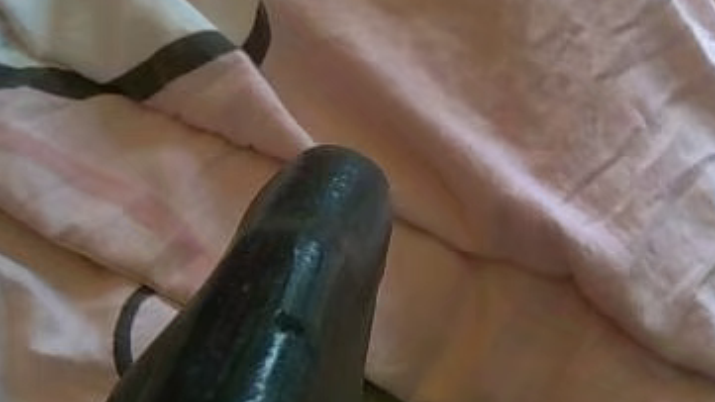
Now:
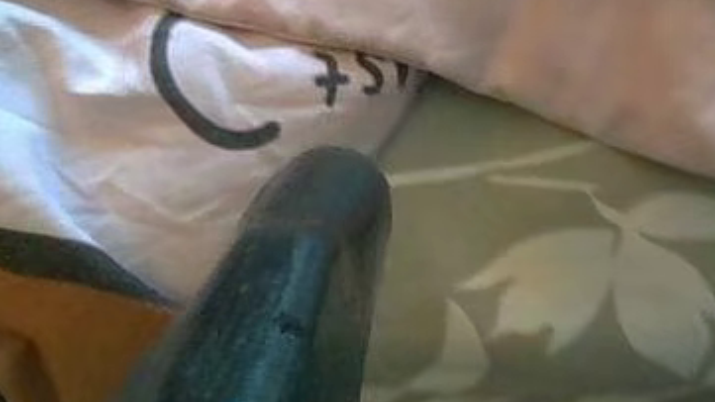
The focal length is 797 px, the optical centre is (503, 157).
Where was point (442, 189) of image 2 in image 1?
out of view
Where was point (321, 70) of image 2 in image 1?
hidden
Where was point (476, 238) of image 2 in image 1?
out of view
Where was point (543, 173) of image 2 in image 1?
out of view
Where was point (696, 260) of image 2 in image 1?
out of view
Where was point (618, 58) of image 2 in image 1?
[538, 396]
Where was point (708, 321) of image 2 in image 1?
out of view
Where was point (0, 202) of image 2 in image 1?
out of view
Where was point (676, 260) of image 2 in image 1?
out of view
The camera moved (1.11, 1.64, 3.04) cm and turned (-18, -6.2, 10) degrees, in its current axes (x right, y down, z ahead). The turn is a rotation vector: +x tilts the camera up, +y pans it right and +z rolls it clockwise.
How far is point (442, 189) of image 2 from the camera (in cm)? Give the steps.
Same point in image 1: out of view, so can't triangulate
Depth ≈ 22.2 cm
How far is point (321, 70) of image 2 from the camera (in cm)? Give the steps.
Same point in image 1: hidden, so can't triangulate
Depth ≈ 20.1 cm
